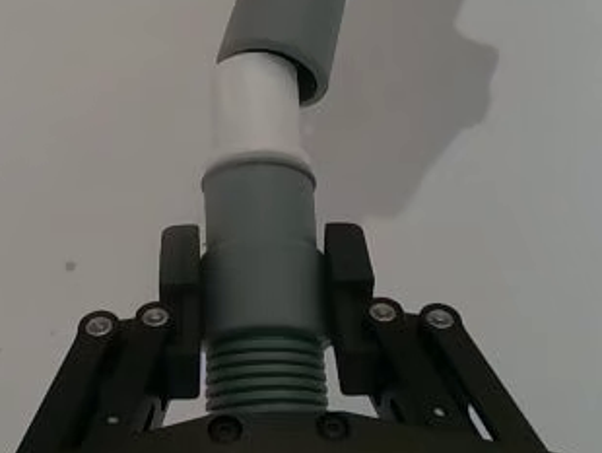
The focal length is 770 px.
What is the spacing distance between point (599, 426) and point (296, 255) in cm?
14.1

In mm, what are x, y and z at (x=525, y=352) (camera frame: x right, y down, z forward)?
(71, 40, 253)

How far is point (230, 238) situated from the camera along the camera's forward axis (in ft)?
0.489

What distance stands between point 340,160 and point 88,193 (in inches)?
3.90

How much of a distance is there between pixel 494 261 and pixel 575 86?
71 mm

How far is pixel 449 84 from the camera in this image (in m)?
0.288

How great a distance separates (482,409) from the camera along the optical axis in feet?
0.415

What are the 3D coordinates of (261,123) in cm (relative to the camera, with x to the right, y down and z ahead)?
(-0.8, -2.1, 15.7)

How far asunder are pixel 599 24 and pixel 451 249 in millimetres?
100

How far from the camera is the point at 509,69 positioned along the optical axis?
285mm

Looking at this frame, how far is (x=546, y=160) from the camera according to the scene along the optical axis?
272 millimetres

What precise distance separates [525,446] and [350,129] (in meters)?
0.195

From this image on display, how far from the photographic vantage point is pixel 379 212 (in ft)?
0.914

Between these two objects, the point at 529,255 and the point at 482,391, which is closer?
the point at 482,391

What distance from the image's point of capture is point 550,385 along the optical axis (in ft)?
0.817

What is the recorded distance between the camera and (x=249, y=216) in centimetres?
15.0

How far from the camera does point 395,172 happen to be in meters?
0.282

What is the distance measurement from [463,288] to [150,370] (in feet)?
0.506

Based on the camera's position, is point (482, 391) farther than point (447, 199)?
No

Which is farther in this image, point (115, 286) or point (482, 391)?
point (115, 286)

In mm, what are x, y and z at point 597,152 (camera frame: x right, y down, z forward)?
(101, -26, 270)
